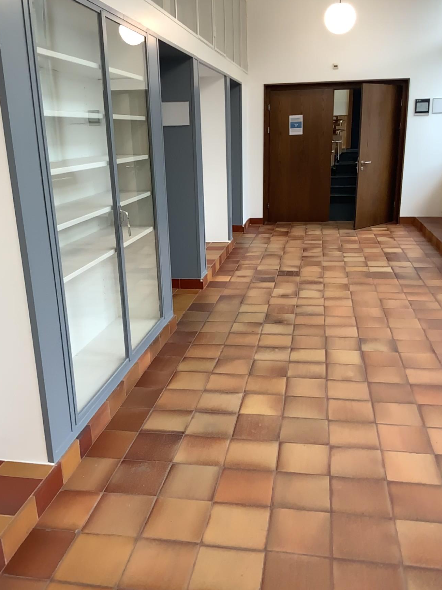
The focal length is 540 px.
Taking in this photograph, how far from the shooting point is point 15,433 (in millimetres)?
2437

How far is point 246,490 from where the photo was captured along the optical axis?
2.39m

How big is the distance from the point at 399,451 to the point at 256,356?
136cm

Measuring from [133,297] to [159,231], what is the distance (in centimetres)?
52

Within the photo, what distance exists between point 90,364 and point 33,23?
1928 millimetres

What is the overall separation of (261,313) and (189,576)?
2.94 metres

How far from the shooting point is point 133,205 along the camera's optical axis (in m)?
3.53

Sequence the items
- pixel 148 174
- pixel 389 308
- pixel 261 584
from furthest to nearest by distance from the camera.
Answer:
pixel 389 308 → pixel 148 174 → pixel 261 584

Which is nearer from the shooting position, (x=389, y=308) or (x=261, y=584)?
(x=261, y=584)

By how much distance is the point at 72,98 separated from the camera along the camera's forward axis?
333 centimetres

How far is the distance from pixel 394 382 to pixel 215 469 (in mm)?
1421

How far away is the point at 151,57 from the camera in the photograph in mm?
3587

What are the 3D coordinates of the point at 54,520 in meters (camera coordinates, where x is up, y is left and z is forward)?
(-0.93, 0.69, 2.23)

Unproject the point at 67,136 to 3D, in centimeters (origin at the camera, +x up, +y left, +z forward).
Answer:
(97, 95, 334)

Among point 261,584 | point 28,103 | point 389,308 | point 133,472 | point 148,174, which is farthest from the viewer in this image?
point 389,308

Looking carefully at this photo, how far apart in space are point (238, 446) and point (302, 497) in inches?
19.2

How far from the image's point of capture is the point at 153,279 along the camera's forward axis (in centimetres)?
407

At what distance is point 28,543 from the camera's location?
2115 mm

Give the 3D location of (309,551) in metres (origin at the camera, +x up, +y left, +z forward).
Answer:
(-0.96, -0.33, 2.04)

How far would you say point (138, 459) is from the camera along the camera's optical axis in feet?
8.65

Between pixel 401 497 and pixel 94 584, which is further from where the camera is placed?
pixel 401 497

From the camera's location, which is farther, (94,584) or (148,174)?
(148,174)

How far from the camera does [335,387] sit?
333cm
